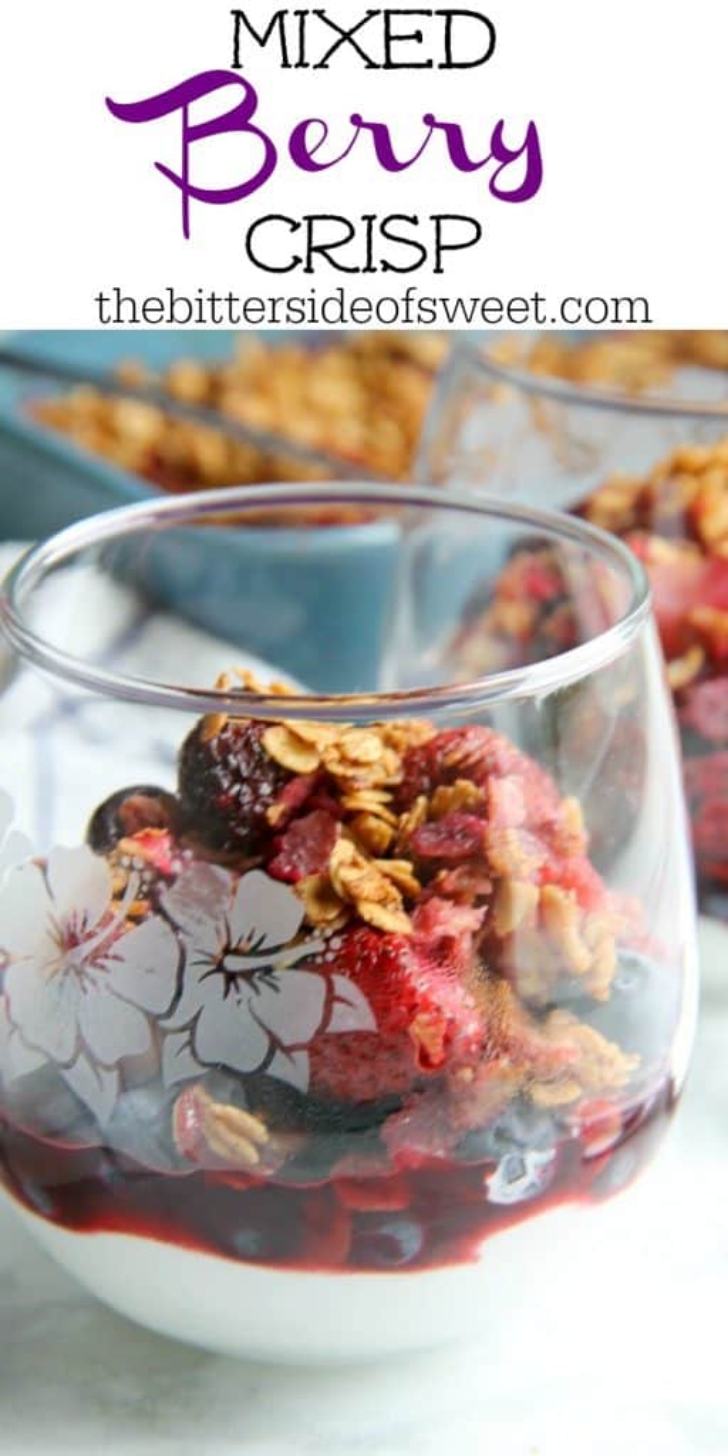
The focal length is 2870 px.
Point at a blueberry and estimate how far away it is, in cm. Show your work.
Position in the image: (130, 815)
Opposite edges: (86, 836), (174, 796)
Apparent size = √((174 - 86)² + (836 - 796)²) = 97 px
True size ≈ 1.3 cm
Depth = focal length · true size / apparent size = 2870 · 1.3 / 97 = 38.5 cm
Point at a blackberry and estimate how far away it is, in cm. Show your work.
Position in the image: (229, 787)
Opposite edges: (228, 720), (233, 850)
Apparent size = √((233 - 228)² + (850 - 720)²) = 130 px
True size ≈ 1.8 cm
Depth = focal length · true size / apparent size = 2870 · 1.8 / 130 = 39.7 cm
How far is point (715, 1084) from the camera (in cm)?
50.1
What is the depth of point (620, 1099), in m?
0.40
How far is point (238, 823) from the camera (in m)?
0.39
